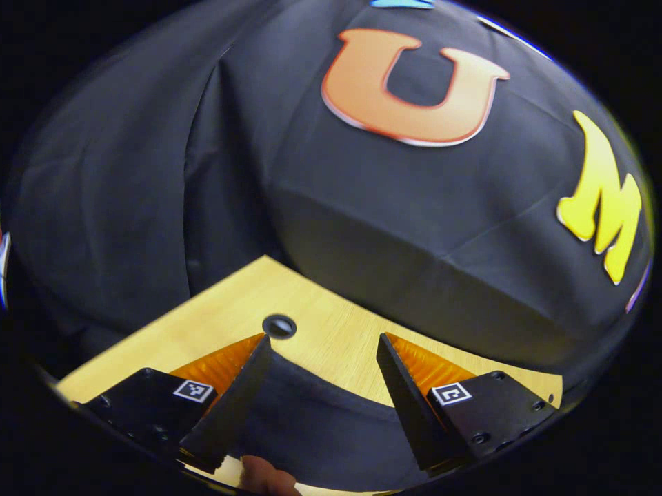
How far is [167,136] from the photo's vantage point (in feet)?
1.026

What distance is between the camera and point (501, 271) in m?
0.287

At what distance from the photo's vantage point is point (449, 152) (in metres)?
0.257

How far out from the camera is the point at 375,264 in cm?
38.4

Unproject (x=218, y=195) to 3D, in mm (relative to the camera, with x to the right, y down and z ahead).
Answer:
(-258, -139, 446)

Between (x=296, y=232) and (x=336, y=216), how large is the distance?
0.100 meters

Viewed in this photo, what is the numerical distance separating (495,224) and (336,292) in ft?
1.139

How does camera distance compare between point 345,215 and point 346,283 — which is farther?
point 346,283

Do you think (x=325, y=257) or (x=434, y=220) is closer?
(x=434, y=220)

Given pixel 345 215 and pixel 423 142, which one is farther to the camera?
pixel 345 215

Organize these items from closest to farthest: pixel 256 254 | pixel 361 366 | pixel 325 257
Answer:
pixel 361 366 → pixel 325 257 → pixel 256 254

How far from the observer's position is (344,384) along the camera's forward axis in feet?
0.930

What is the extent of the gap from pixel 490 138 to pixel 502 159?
0.039 m

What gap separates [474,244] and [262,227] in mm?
421

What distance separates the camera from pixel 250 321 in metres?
0.355

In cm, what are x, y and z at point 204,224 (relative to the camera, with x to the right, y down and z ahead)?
(-31.6, -6.7, 48.5)

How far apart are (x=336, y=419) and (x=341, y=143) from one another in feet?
1.532

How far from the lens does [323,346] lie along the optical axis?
1.165 feet

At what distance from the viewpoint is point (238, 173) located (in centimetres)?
41.0

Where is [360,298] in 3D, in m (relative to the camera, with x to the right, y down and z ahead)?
(0.062, 0.120, 0.448)

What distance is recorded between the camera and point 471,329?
36.9cm

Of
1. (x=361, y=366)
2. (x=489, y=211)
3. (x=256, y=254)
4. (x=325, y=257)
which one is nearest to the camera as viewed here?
(x=489, y=211)

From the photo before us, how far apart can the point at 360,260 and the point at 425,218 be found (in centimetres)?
14.5
